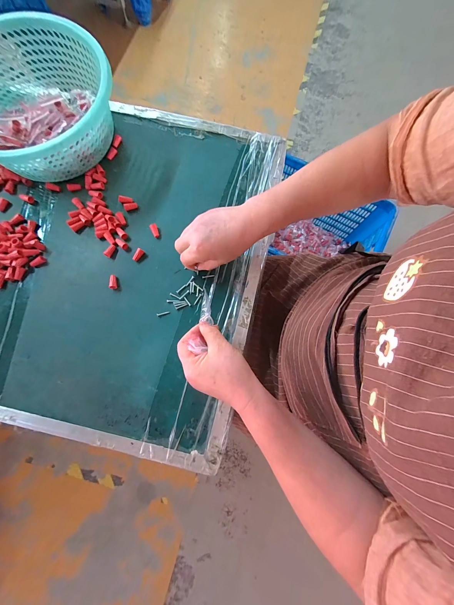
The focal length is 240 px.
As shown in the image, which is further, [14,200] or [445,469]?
[14,200]

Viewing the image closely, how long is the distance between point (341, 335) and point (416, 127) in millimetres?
228

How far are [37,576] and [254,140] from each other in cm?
162.0

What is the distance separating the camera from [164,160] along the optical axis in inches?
18.16

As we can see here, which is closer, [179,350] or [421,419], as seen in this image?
[421,419]

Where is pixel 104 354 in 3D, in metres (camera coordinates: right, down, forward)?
(-0.195, 0.082, 0.382)

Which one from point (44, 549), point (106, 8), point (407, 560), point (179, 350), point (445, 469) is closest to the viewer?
point (445, 469)

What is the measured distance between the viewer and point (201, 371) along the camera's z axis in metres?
0.290

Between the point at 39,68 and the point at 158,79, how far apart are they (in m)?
1.352

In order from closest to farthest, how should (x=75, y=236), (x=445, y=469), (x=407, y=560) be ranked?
1. (x=445, y=469)
2. (x=407, y=560)
3. (x=75, y=236)

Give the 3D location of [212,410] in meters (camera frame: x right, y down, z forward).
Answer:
(-0.023, 0.165, 0.366)

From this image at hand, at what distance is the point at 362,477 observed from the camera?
0.270 meters

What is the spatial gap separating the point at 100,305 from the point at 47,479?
1115mm

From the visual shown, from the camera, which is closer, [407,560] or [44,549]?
[407,560]

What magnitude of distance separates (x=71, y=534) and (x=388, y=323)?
4.578ft

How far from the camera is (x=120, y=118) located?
1.583 ft

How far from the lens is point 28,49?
0.428 m

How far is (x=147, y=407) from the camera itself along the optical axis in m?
0.360

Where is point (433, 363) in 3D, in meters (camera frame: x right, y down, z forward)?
(0.138, 0.041, 0.161)

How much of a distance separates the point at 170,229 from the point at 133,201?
0.287 feet

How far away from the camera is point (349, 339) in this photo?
0.267 meters

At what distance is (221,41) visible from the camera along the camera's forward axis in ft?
5.150

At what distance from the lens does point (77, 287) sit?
1.328 ft
